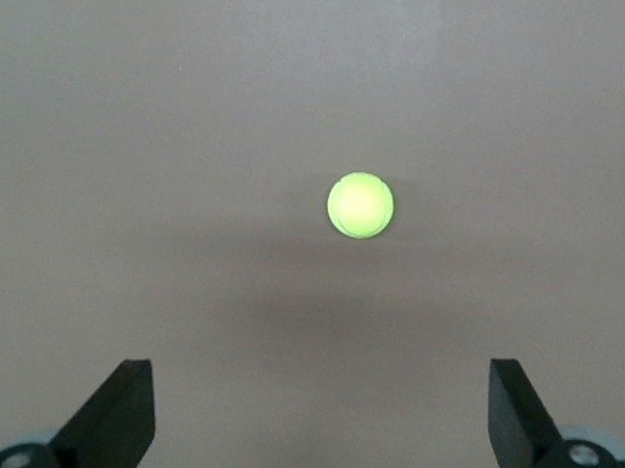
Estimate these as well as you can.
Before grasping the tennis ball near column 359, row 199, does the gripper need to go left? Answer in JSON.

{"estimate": false}

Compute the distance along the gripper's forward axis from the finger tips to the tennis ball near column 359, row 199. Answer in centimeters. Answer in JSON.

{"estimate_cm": 39.4}

